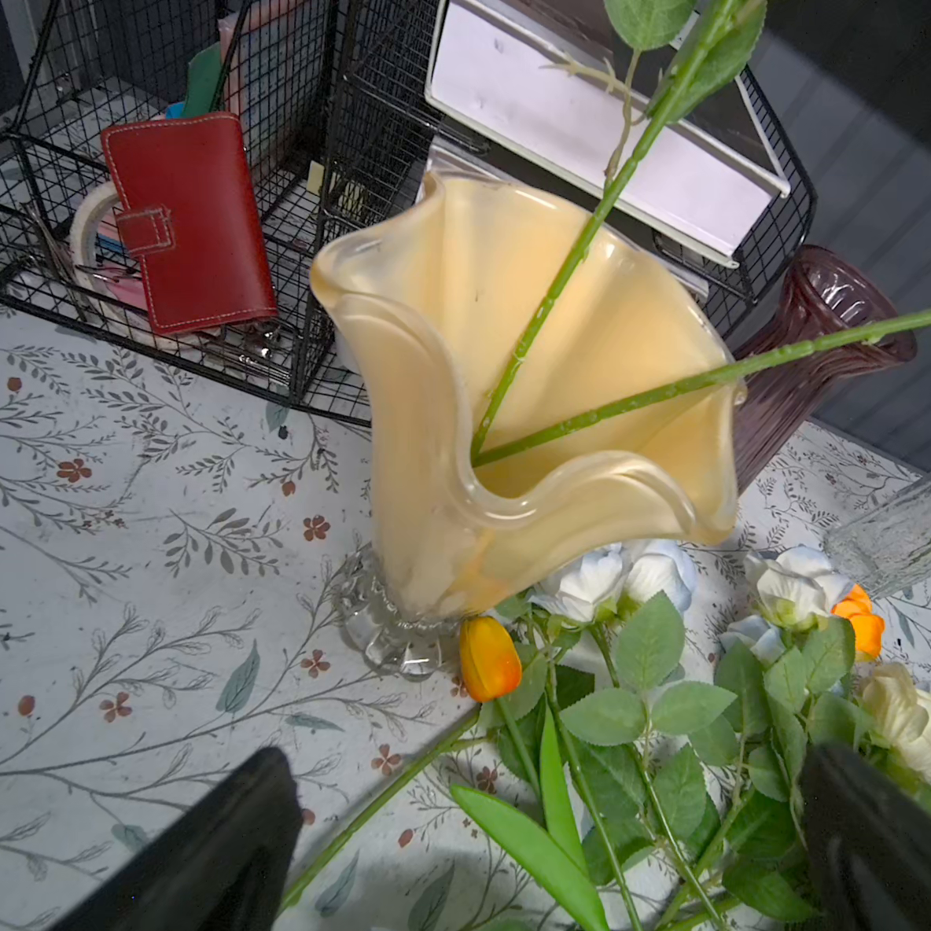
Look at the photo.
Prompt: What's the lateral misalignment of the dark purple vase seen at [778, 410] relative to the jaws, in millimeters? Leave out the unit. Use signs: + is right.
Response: 166

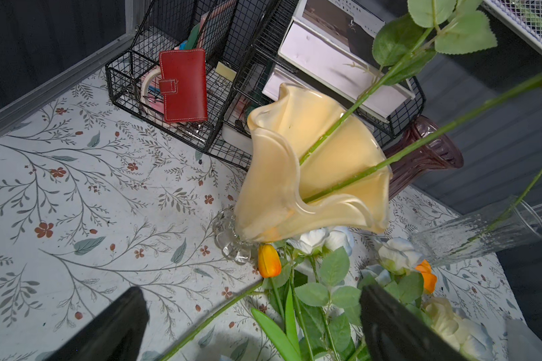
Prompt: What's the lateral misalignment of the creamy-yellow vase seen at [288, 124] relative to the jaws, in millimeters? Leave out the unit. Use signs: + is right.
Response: 41

